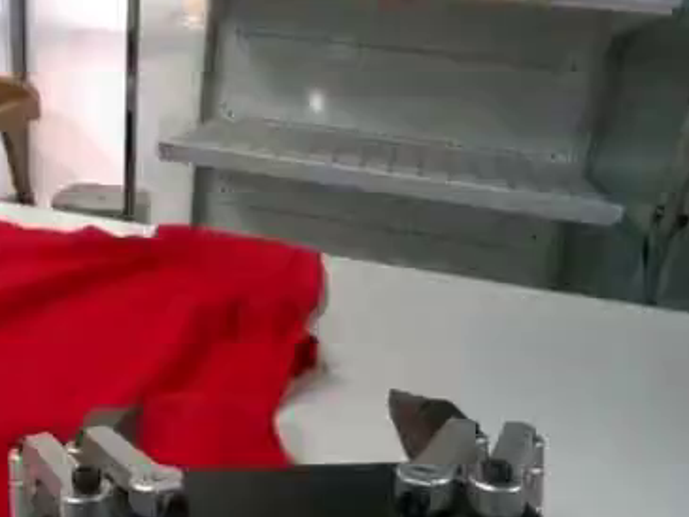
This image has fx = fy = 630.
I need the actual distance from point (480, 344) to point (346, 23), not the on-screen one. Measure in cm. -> My estimate is 122.7 cm.
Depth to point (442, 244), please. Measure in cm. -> 161.5 cm from the camera.
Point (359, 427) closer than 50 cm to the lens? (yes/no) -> yes
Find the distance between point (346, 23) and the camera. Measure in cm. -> About 150.2 cm from the camera.
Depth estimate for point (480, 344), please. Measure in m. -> I'd estimate 0.440 m.
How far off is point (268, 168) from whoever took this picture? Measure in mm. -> I'd estimate 1266 mm.
